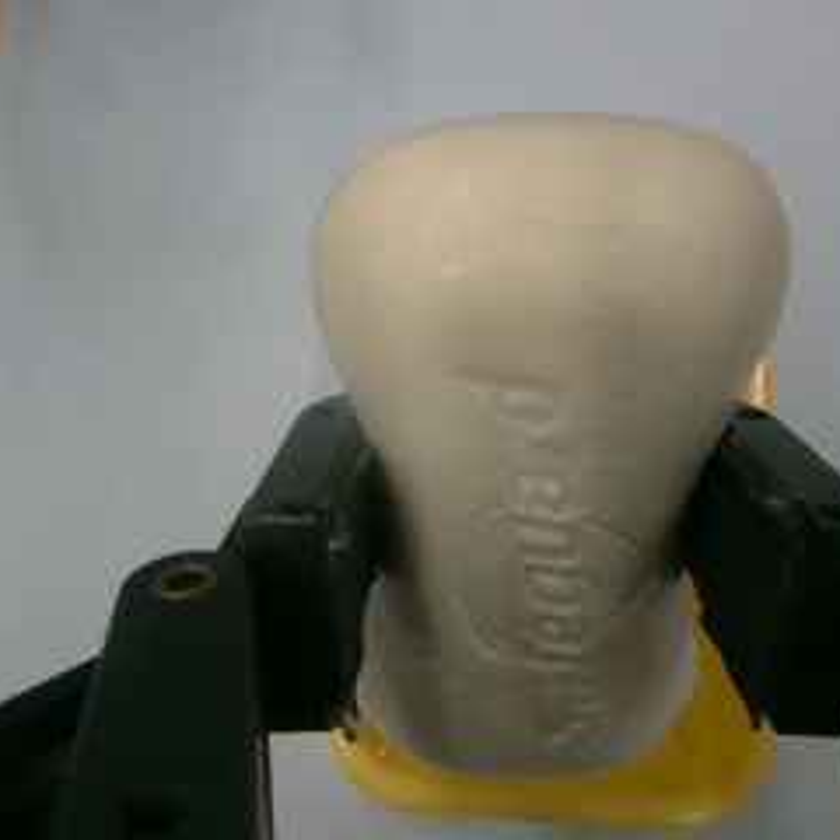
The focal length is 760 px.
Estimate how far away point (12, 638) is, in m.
0.184
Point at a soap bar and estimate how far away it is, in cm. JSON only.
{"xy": [554, 246], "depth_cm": 6.8}
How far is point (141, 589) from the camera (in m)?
0.067
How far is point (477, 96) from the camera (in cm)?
22.6
